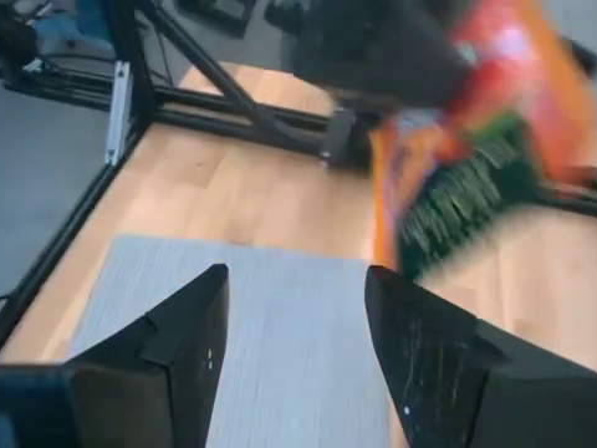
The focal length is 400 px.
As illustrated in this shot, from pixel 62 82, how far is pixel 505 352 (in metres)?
0.807

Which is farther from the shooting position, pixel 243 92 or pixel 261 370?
pixel 243 92

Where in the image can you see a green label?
(473,174)

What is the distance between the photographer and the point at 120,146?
598 mm

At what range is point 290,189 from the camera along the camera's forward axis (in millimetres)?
600

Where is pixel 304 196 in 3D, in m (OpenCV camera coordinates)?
(0.007, -0.041, 0.596)

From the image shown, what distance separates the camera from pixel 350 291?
0.511m

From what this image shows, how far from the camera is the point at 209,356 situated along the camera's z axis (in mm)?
82

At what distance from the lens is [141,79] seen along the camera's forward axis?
0.597 meters

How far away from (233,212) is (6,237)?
136.8 cm

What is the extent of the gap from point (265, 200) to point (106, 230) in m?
0.228

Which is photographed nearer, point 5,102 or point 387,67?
point 387,67

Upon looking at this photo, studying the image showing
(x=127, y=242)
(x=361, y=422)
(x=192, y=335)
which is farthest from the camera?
(x=127, y=242)

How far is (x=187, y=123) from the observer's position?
0.661 metres

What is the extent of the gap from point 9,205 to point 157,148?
1324mm

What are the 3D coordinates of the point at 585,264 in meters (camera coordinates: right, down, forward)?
(0.370, 0.053, 0.554)

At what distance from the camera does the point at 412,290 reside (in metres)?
0.091

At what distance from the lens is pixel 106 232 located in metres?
0.537
